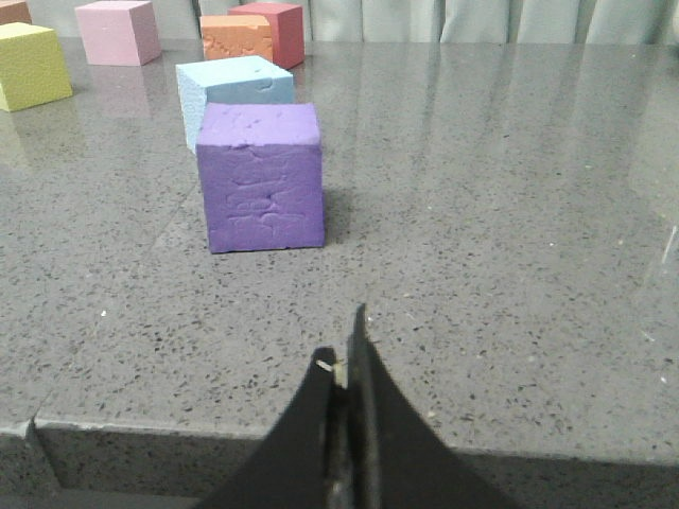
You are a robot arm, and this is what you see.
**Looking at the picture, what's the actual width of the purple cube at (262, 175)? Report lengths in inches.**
2.3 inches.

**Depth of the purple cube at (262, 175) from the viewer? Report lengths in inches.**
9.8 inches.

